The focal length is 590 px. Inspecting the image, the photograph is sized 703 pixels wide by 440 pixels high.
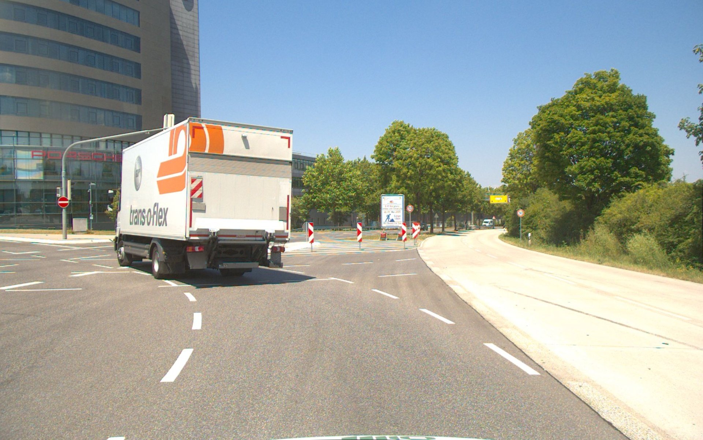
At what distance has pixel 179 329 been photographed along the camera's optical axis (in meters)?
8.27

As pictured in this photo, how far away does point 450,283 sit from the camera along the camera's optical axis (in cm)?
1489

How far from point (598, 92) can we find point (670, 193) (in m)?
12.1

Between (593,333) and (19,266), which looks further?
(19,266)

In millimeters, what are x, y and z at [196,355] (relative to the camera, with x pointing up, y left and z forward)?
(-1462, 1770, 6526)

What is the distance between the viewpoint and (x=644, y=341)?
7.81m

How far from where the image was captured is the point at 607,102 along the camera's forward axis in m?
38.8

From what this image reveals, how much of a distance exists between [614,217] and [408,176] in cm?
3938

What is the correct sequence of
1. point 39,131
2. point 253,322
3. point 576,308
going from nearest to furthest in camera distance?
point 253,322, point 576,308, point 39,131

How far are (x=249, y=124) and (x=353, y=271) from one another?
21.6 feet

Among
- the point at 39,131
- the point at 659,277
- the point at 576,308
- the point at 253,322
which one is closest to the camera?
the point at 253,322

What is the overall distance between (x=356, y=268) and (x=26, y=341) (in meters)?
12.5

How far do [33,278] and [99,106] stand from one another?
228 feet

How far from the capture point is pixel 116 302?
11.0 meters

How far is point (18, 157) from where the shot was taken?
201 ft

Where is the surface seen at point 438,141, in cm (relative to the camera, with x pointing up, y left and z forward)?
(853, -971, 7072)

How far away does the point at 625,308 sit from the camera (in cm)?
1088

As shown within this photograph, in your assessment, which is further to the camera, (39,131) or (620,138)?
(39,131)

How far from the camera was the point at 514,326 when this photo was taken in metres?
8.78

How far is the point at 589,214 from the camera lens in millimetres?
40370

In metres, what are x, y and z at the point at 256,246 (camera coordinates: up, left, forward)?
(-0.67, 2.32, 13.66)

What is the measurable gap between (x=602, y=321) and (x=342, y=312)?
4.18 metres

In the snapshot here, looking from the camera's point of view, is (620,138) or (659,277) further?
(620,138)
